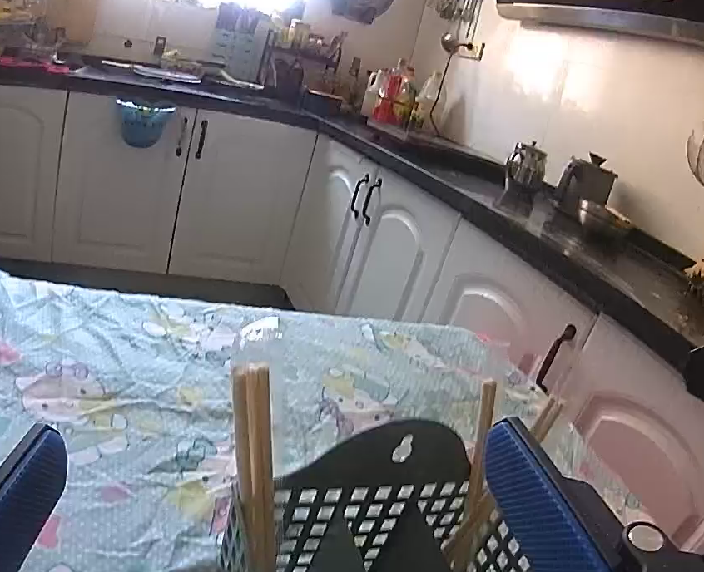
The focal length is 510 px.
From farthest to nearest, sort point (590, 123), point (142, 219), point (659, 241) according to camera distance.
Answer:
point (142, 219), point (590, 123), point (659, 241)

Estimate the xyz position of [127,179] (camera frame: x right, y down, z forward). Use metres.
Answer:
(-0.702, -0.342, 1.493)

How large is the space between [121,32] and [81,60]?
263 mm

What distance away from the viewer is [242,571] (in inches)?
7.90

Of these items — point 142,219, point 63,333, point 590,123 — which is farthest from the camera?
point 142,219

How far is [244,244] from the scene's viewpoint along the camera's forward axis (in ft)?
5.793

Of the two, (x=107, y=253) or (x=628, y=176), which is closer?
(x=628, y=176)

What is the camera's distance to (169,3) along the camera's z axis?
5.803 feet

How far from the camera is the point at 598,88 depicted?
1.308 metres

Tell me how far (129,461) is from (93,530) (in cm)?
7.6

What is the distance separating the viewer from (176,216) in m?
1.617

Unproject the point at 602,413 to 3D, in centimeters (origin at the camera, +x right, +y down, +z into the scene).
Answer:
(36.7, 17.8, 66.2)

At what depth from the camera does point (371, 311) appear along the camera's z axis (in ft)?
4.285

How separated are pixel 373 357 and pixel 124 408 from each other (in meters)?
0.312

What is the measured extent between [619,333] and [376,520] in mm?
527

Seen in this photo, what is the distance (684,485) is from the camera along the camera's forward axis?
519mm

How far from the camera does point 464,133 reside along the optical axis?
188.6cm

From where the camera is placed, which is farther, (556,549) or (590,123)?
(590,123)

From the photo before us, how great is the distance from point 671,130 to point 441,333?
0.903 metres

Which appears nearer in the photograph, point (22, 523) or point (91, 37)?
point (22, 523)

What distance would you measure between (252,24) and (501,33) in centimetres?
100.4

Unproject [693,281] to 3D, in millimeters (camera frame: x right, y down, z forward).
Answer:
(703, -11, 878)

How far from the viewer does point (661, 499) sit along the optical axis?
54.4 centimetres
